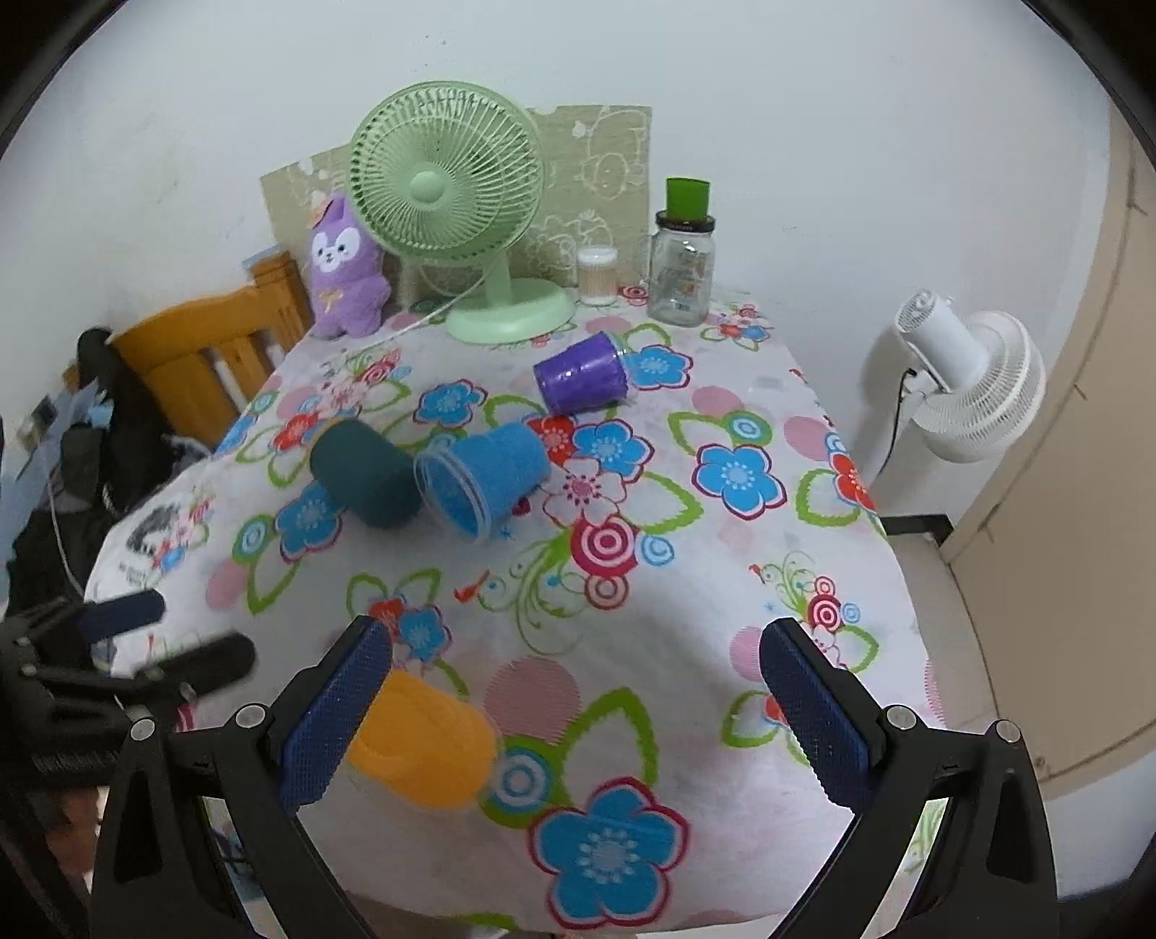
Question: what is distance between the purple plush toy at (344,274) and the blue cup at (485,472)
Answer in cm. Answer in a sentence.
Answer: Measured point to point, the purple plush toy at (344,274) and the blue cup at (485,472) are 44.9 centimetres apart.

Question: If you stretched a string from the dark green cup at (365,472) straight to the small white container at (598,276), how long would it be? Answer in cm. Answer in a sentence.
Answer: Going straight from the dark green cup at (365,472) to the small white container at (598,276) covers 41.1 centimetres.

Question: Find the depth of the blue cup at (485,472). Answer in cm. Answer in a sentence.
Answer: The z-distance from the camera to the blue cup at (485,472) is 29.2 centimetres.

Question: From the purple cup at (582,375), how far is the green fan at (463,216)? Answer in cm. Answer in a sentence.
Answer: The distance of the purple cup at (582,375) from the green fan at (463,216) is about 20.6 centimetres.

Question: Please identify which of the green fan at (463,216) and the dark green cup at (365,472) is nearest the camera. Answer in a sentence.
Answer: From the camera's viewpoint, the closer of the green fan at (463,216) and the dark green cup at (365,472) is the dark green cup.

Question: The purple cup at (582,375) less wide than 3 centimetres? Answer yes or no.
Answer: No

